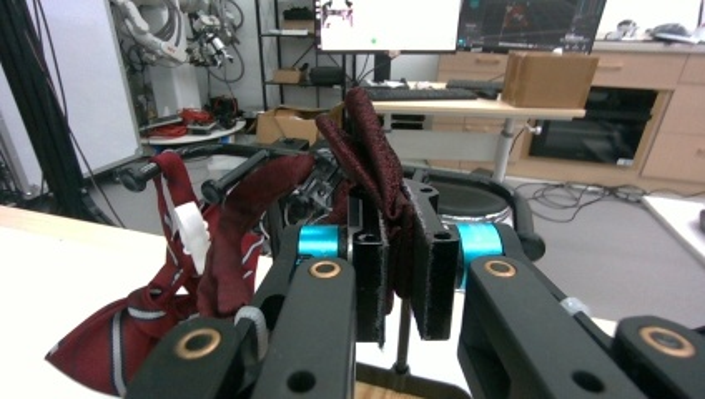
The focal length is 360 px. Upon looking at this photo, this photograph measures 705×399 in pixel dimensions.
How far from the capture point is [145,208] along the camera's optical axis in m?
1.88

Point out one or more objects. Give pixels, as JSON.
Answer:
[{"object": "rail", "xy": [241, 175]}, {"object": "tie", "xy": [366, 150]}]

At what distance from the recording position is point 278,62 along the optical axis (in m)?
3.07

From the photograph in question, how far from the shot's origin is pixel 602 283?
1390 millimetres

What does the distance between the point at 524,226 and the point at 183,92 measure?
3028 millimetres

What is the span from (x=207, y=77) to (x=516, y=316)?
3504mm

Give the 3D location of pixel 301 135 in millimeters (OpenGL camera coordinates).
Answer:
(-345, 423, -2424)

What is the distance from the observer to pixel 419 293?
0.09 m

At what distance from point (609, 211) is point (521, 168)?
1.835ft

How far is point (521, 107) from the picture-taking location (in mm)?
1275

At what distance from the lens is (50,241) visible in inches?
17.94

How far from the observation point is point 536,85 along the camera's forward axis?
1.24 meters

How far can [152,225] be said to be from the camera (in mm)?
1729

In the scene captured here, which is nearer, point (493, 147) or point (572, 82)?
point (572, 82)

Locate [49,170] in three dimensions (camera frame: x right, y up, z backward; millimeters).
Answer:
(-1000, 93, -1178)

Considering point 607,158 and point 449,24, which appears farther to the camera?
point 607,158

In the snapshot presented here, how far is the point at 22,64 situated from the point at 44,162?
0.30 meters

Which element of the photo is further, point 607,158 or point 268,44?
point 268,44
